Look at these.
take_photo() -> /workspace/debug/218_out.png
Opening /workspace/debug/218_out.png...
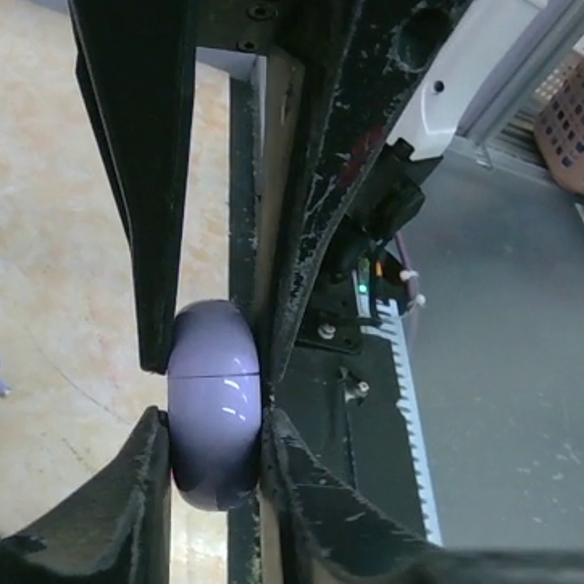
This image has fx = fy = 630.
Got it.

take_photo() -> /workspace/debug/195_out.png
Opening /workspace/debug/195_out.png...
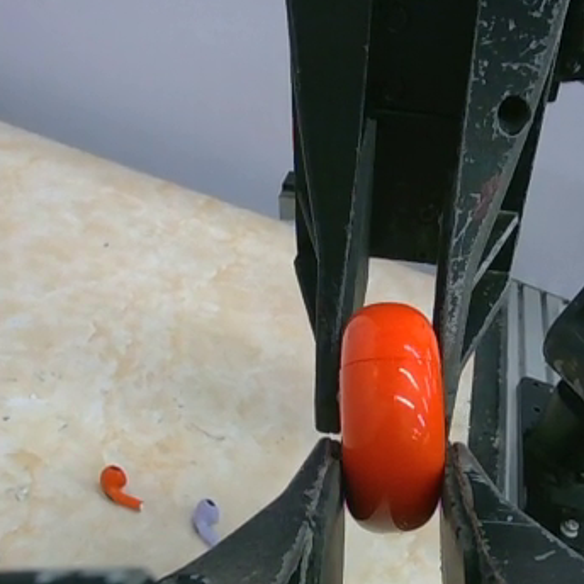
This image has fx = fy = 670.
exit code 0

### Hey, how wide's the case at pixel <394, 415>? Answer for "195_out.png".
0.020 m

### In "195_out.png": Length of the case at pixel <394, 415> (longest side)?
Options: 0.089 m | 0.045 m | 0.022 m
0.045 m

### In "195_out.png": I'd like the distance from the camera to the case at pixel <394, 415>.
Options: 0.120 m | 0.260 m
0.120 m

